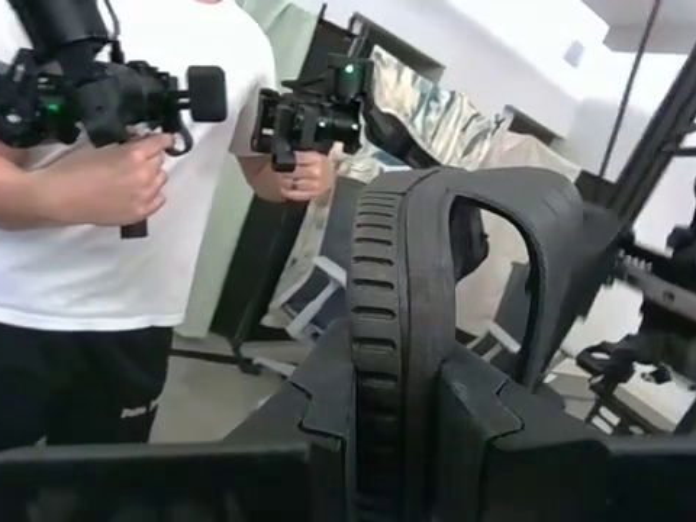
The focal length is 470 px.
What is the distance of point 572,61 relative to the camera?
3.67 metres

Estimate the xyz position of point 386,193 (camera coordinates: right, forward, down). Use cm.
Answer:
(0.9, 10.7, -1.5)

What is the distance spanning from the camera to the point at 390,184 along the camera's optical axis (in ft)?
0.36

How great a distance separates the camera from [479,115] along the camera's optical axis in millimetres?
2827

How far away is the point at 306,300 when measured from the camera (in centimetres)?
209.1

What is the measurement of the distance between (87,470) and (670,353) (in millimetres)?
282

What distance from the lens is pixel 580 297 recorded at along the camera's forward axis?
0.24 meters

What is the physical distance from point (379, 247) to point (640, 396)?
187.1 cm

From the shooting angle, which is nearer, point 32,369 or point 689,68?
point 689,68

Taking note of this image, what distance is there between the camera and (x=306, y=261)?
222.9cm

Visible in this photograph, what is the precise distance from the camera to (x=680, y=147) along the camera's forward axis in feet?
1.86

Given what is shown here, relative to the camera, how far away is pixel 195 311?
251.5cm

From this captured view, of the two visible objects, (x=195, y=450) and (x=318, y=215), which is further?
(x=318, y=215)

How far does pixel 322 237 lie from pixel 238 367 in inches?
35.87

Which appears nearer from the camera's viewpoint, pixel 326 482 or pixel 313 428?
pixel 326 482

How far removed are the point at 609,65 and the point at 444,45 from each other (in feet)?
4.27

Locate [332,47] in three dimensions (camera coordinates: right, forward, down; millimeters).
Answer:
(-70, 2170, -987)

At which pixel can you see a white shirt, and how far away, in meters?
(81, 273), 0.692 meters
